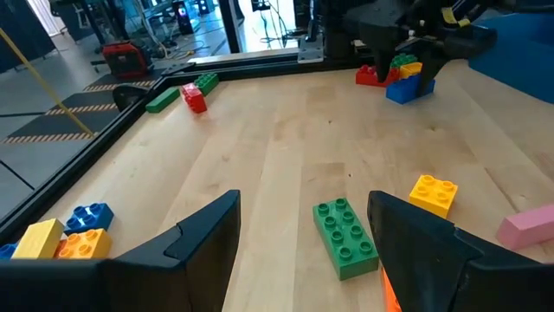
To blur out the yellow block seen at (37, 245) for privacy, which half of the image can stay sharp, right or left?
right
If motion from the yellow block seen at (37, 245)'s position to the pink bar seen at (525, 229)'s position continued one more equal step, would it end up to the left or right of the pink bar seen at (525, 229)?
right
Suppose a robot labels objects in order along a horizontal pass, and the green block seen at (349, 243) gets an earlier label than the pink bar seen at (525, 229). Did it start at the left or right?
left
